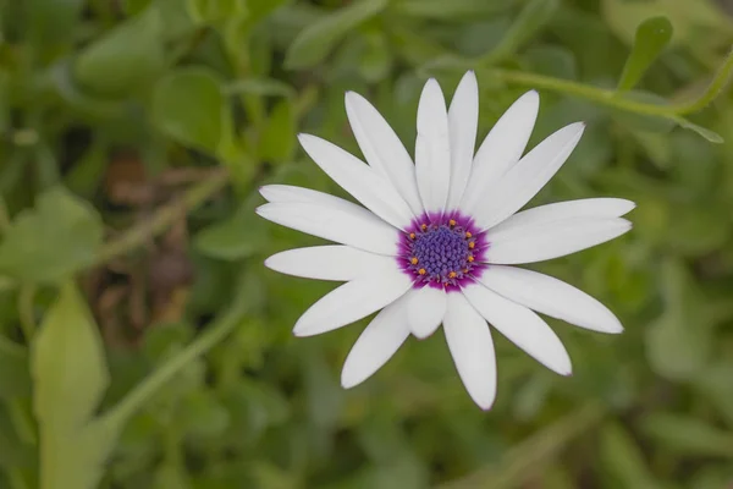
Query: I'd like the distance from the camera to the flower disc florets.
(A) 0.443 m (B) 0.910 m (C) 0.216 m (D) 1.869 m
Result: (C)
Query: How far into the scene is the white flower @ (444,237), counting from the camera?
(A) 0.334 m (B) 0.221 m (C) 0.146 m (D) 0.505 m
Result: (B)
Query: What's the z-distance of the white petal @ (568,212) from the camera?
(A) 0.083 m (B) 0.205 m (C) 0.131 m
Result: (B)
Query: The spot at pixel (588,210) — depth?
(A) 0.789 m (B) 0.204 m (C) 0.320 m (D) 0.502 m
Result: (B)
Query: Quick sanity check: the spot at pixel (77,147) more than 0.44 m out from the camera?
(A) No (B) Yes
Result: (A)
